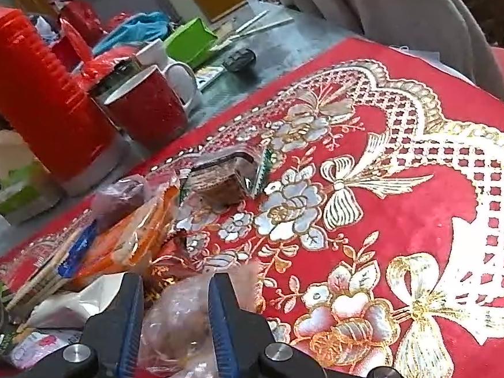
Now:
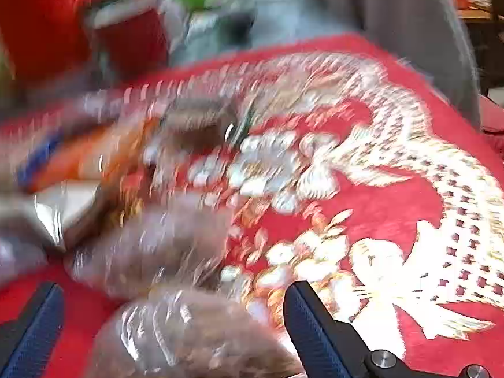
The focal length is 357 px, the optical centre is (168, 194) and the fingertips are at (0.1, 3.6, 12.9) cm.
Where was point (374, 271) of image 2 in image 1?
[413, 287]
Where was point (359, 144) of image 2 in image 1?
[378, 153]
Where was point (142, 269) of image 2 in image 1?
[172, 343]
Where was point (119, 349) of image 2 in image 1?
out of view
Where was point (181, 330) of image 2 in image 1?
out of view
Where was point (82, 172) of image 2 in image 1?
[116, 257]
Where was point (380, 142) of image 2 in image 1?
[399, 144]
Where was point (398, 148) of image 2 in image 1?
[417, 144]
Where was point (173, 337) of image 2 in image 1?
out of view
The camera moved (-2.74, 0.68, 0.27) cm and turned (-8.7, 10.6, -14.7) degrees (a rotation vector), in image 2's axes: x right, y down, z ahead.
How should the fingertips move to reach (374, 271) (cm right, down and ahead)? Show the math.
In image 1: (413, 287)
Lens distortion: too large to triangulate
Depth by eye: about 15.0 cm
Right of the camera: about 10.0 cm
Down from the camera: about 3.7 cm
Offset = (right, down, depth) - fingertips = (10.0, 3.7, 15.0) - (0.1, 3.6, 12.9) = (9.9, 0.1, 2.1) cm
If I closed now, would that point be between the fingertips? no
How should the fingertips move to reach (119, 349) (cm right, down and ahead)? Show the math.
In image 1: out of view, so can't triangulate
Depth by eye: about 12.1 cm
Right of the camera: about -1.8 cm
Down from the camera: about 5.7 cm
Offset = (right, down, depth) - fingertips = (-1.8, 5.7, 12.1) - (0.1, 3.6, 12.9) = (-1.9, 2.1, -0.8) cm
If I closed now, would that point be between the fingertips? maybe
